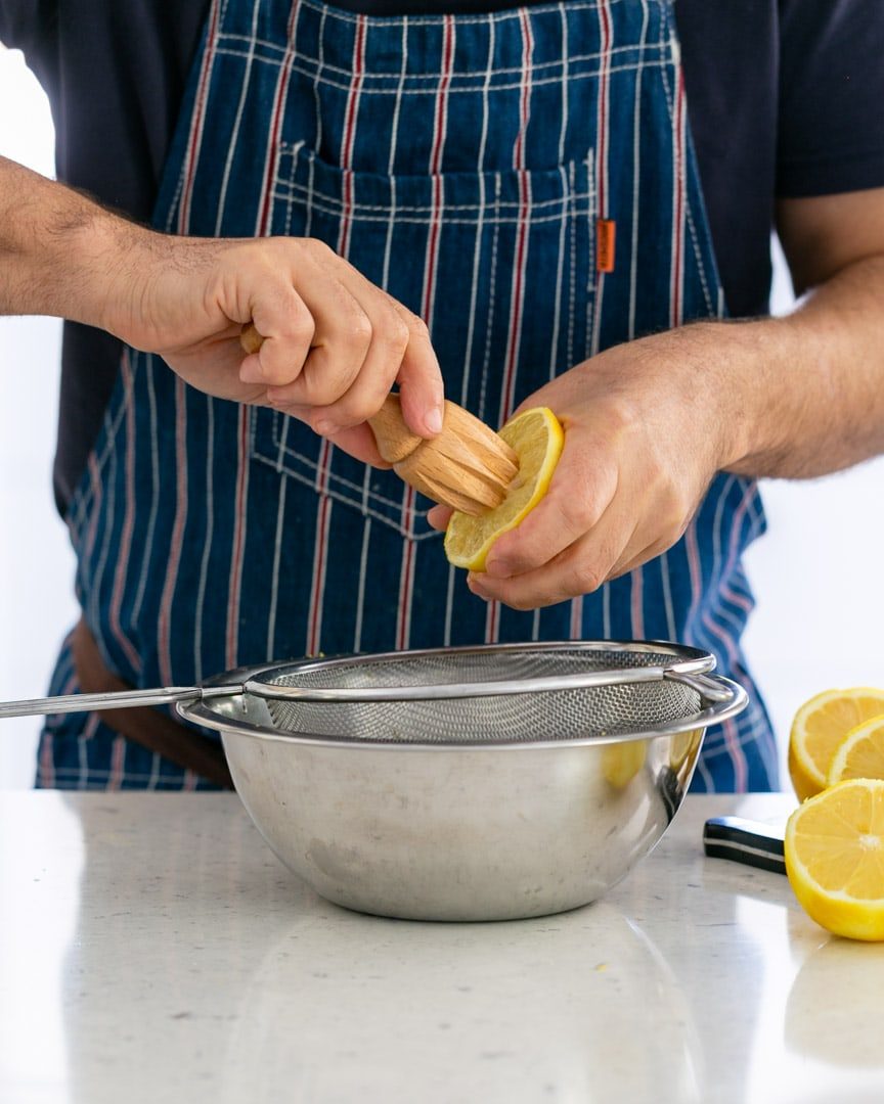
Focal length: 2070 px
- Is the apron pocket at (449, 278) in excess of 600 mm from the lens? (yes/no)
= Yes
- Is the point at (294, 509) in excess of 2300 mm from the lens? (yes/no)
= No
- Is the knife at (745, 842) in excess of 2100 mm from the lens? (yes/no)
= No
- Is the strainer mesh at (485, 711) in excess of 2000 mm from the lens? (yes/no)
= No
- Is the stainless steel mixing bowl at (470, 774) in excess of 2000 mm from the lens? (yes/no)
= No
